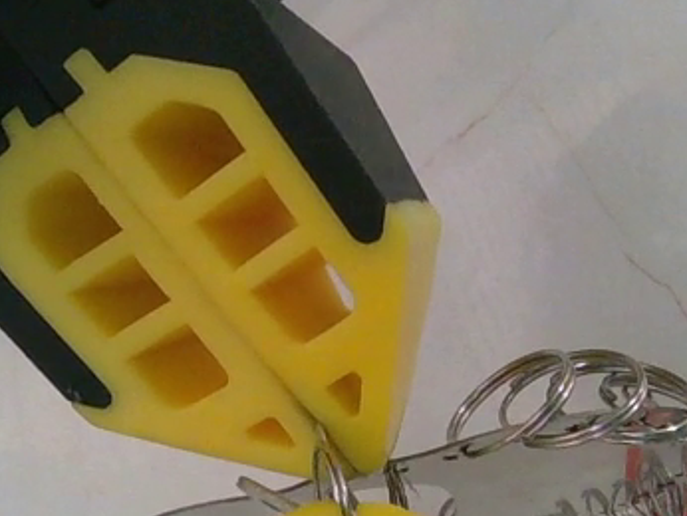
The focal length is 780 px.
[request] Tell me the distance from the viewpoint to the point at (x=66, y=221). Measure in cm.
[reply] 9.8 cm.
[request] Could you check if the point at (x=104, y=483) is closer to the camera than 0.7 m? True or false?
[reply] true
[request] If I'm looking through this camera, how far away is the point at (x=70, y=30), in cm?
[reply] Maybe 8.6 cm.
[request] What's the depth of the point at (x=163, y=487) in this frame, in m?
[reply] I'd estimate 0.334 m.
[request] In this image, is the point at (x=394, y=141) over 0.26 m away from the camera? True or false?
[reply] false
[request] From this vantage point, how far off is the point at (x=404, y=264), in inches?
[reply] Maybe 3.6 in.
